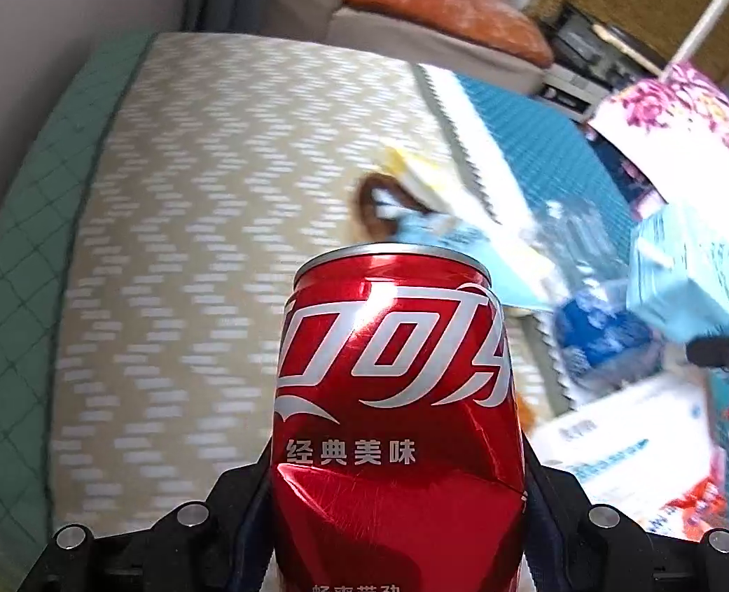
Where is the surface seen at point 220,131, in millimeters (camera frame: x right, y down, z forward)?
(-107, -122, 291)

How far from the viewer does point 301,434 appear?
83mm

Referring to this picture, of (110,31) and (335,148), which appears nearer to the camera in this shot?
(335,148)

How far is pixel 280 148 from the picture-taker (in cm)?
29.6

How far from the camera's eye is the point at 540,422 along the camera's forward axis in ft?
0.772

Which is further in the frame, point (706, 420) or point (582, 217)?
point (582, 217)

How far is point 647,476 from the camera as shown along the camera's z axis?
180mm

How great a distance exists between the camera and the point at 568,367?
10.09 inches

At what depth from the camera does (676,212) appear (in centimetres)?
13.9

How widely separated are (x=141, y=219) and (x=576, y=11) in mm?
1815

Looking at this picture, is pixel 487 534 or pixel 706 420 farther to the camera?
pixel 706 420

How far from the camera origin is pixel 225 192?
0.261m

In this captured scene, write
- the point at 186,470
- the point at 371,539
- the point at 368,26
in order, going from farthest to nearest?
the point at 368,26, the point at 186,470, the point at 371,539

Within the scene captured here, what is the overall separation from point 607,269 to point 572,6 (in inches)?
68.04

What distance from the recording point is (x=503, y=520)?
2.93 inches

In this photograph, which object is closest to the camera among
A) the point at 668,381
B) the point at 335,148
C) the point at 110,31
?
the point at 668,381

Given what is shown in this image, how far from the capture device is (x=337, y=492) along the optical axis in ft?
0.248

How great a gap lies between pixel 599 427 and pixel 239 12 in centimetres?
105.7

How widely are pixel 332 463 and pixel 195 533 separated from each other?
0.099 feet

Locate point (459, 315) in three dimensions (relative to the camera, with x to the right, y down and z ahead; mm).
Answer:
(20, 4, 89)

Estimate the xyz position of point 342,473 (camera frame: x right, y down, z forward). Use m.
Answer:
(-0.005, 0.034, 0.077)

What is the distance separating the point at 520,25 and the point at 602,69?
60.5 cm

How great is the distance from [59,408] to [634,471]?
29.2 cm
